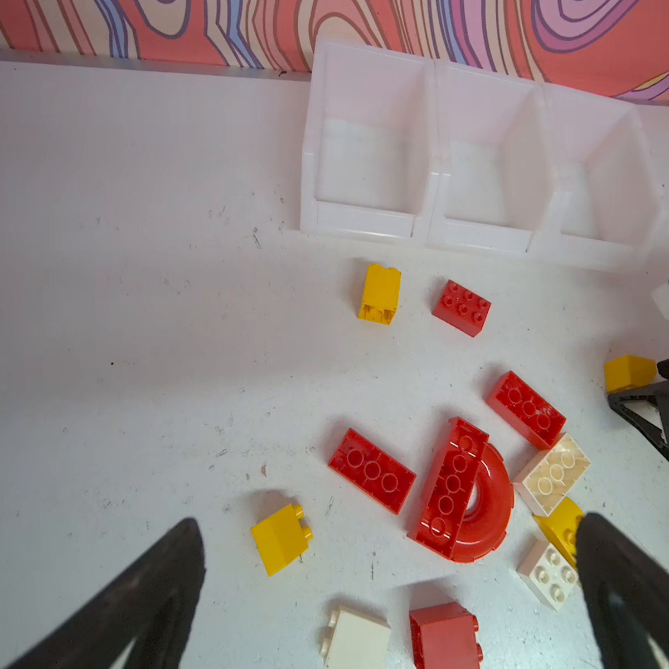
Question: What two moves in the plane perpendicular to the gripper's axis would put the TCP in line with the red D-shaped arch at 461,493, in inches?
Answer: Right: 2.5 inches; down: 6.3 inches

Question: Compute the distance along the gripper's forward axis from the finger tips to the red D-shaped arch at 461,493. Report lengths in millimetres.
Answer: 152 millimetres

